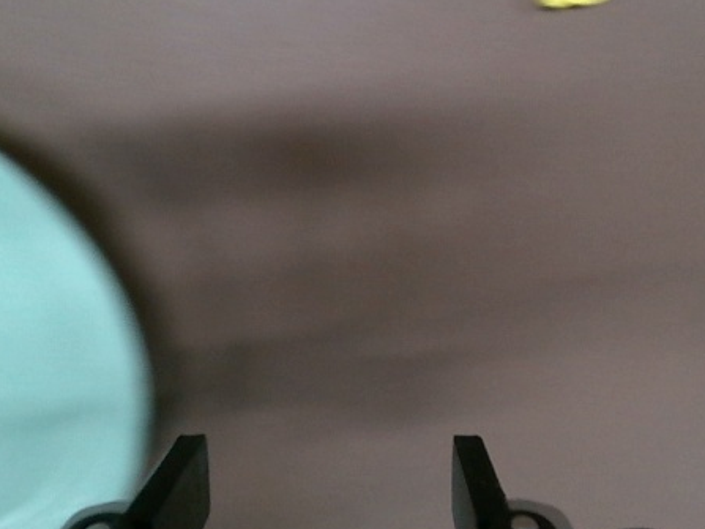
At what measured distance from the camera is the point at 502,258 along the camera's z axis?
22.2 centimetres

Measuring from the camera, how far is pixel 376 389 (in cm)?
23.6

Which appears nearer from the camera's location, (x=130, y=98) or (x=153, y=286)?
(x=130, y=98)

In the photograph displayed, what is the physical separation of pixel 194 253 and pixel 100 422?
6.6 centimetres

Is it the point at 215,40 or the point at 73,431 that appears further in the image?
the point at 73,431

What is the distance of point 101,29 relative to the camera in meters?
0.182

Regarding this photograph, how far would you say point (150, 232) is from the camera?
205 millimetres

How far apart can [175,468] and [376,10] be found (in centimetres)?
14.3

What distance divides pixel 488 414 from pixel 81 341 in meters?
0.153

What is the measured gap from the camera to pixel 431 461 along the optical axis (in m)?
0.250

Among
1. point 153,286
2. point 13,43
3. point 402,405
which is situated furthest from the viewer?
point 402,405

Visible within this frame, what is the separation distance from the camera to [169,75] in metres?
0.189

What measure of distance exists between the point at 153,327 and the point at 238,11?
110 mm

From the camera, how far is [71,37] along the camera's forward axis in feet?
0.597

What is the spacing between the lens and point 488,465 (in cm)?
14.0

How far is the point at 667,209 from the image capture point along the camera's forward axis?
222 millimetres

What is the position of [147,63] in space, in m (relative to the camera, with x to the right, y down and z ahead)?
(-0.063, -0.062, 0.187)

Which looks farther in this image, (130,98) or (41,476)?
(41,476)

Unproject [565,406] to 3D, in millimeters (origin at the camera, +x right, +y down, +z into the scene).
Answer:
(86, 57, 248)

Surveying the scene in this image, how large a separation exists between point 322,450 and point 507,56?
161 millimetres

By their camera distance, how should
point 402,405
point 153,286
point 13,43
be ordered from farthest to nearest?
1. point 402,405
2. point 153,286
3. point 13,43

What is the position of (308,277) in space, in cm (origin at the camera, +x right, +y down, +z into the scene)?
(-1.5, 0.4, 21.7)

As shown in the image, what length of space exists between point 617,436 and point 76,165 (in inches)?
9.15
